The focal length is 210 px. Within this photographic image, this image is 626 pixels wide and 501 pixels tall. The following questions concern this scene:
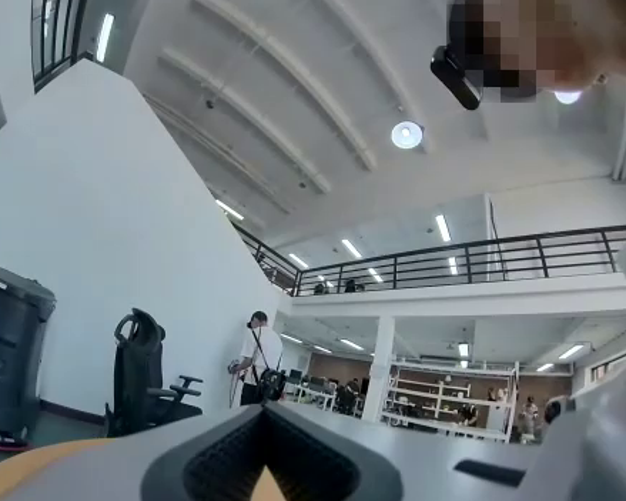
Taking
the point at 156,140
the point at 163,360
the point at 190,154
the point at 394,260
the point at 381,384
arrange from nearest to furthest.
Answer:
1. the point at 163,360
2. the point at 156,140
3. the point at 381,384
4. the point at 394,260
5. the point at 190,154

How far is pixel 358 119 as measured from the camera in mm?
4959

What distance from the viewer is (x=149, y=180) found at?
6.239ft

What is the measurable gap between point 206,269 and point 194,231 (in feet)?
1.486

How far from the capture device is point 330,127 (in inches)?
204.98

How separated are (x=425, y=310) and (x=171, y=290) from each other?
3845 mm

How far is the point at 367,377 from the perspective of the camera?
19.846 feet

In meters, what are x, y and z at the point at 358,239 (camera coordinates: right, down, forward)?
(1.463, -0.380, 7.127)

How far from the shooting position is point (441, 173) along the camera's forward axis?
4.893 m

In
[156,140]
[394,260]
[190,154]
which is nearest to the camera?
[156,140]

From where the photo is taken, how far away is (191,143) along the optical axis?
5302mm

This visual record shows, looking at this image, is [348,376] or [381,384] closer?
[381,384]

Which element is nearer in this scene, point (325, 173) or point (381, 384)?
point (381, 384)

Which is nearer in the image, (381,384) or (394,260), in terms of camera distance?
(381,384)

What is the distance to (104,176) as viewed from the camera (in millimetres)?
1514

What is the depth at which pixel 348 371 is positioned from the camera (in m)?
6.406

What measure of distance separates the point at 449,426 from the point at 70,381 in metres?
4.765

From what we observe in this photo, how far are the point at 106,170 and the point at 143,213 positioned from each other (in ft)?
1.976

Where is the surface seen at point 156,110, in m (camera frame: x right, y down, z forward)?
(-3.626, -3.772, 4.238)

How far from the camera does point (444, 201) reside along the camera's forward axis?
4666mm

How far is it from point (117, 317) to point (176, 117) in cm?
545.8

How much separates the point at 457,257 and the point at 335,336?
3991mm

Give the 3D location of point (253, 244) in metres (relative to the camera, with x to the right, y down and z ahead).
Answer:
(-1.459, -0.170, 5.212)
